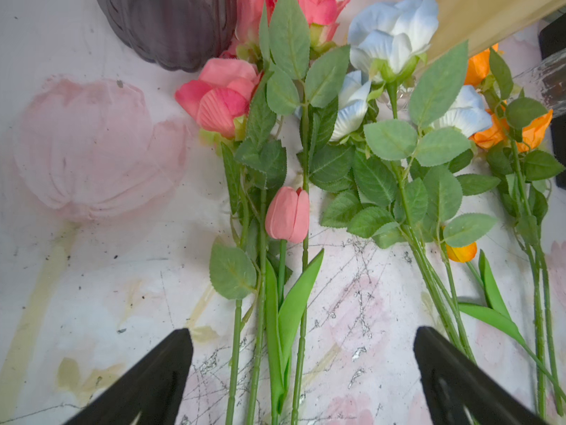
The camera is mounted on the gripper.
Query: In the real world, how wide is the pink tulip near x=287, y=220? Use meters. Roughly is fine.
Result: 0.04m
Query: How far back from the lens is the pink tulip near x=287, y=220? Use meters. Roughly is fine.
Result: 0.19m
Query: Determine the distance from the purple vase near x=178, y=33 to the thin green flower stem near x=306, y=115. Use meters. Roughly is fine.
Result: 0.11m
